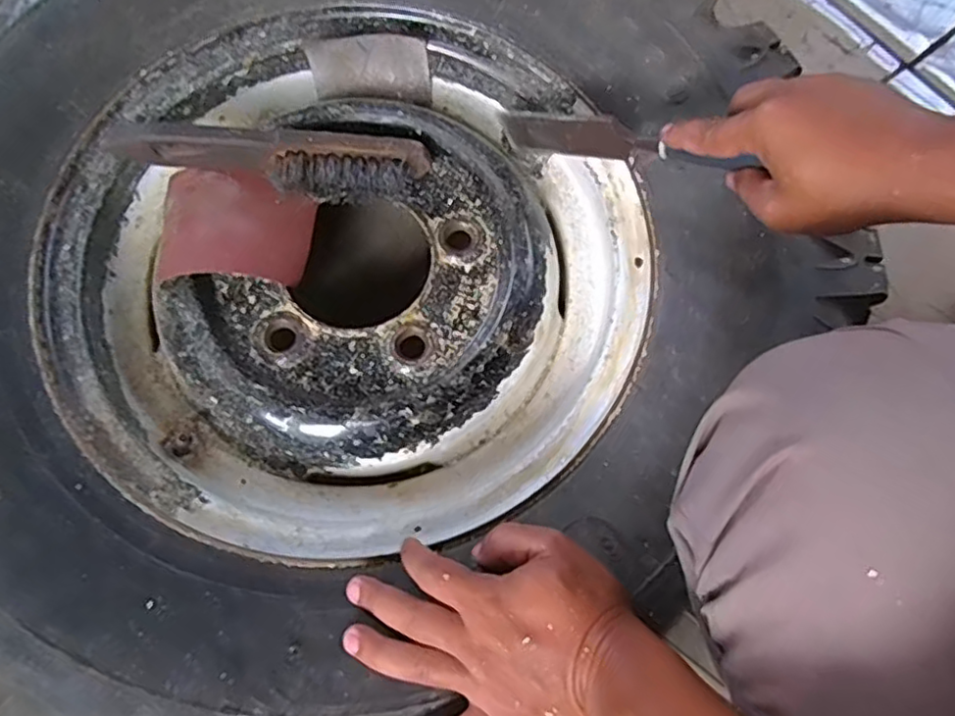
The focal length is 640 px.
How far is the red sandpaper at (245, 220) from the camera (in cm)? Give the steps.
Edges: (162, 227), (314, 227)
Physical size parallel to the image plane ~ 11.5 cm
Apparent size = 314 - 162 = 152 px
Depth = focal length * physical size / apparent size = 640 * 11.5 / 152 = 48.4 cm
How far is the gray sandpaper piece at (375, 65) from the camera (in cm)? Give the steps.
Edges: (307, 62), (430, 70)
Physical size parallel to the image plane ~ 10.5 cm
Apparent size = sqrt((430 - 307)**2 + (70 - 62)**2) = 123 px
Depth = focal length * physical size / apparent size = 640 * 10.5 / 123 = 54.6 cm
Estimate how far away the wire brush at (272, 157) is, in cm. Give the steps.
Edges: (102, 147), (431, 169)
Physical size parallel to the image plane ~ 25.2 cm
Apparent size = sqrt((431 - 102)**2 + (169 - 147)**2) = 330 px
Depth = focal length * physical size / apparent size = 640 * 25.2 / 330 = 48.9 cm
